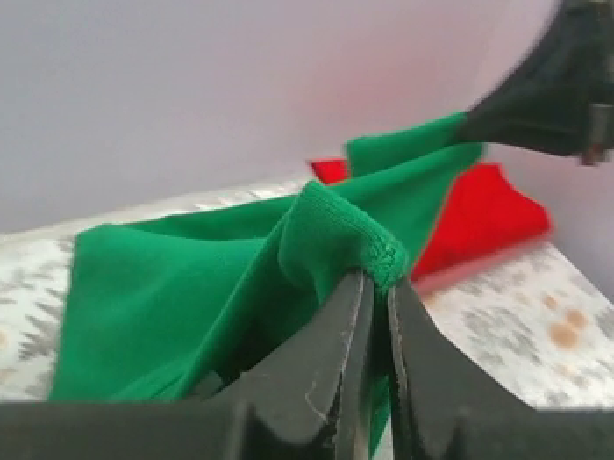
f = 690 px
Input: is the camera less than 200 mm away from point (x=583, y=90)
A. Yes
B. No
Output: B.
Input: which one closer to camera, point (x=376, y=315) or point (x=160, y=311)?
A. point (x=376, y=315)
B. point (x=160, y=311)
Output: A.
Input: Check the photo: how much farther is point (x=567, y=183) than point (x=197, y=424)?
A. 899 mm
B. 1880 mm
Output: A.
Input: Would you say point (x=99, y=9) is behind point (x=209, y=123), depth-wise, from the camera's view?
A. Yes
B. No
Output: B.
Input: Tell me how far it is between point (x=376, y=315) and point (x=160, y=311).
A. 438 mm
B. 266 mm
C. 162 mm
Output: C.
